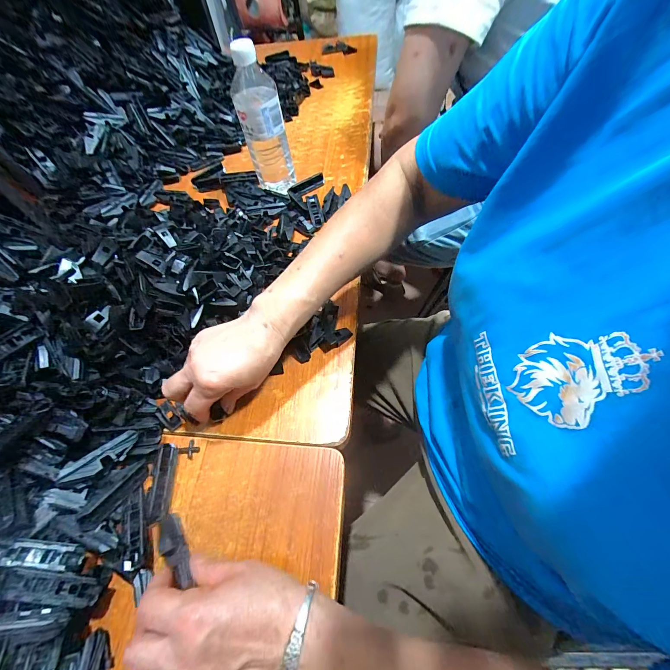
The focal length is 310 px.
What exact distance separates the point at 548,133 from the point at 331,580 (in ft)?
1.253

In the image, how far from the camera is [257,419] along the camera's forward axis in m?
0.364

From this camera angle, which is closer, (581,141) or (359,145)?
(581,141)

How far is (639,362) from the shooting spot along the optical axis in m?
0.161

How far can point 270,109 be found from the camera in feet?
1.534

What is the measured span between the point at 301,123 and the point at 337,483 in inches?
30.22

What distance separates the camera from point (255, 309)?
0.321m

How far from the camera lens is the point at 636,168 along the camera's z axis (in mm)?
162

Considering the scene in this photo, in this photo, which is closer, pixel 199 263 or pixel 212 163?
pixel 199 263

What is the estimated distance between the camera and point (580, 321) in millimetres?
188

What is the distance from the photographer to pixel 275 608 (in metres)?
0.226

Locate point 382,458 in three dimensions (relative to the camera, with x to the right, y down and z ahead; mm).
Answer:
(135, 350, 872)

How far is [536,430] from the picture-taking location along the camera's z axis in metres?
0.205

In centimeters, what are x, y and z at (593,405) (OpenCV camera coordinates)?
(14.9, 4.0, 17.7)

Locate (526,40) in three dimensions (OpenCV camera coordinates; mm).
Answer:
(131, -201, 211)

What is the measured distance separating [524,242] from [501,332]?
65 mm

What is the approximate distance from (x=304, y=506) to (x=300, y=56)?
1.152 metres

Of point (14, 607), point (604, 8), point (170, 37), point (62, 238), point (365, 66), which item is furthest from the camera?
point (365, 66)

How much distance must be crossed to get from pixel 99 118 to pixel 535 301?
847 millimetres

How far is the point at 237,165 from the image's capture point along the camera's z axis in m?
0.663

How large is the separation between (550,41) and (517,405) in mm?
235

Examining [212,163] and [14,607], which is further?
[212,163]

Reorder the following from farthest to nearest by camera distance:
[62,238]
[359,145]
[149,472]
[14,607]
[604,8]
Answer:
[359,145]
[62,238]
[149,472]
[14,607]
[604,8]
